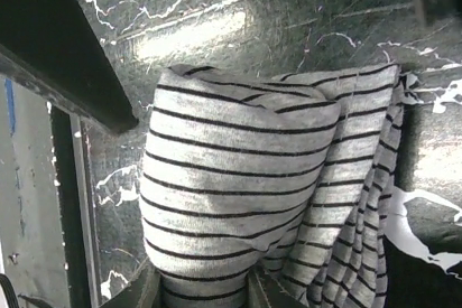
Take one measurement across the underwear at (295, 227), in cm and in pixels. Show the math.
Real size ≈ 7.1 cm
Edge pixels: (144, 229), (385, 227)
Size in pixels = √((385 - 144)² + (229 - 227)²) = 241 px
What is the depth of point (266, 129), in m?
0.108
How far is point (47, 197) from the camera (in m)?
0.301
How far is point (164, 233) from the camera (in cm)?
11.9
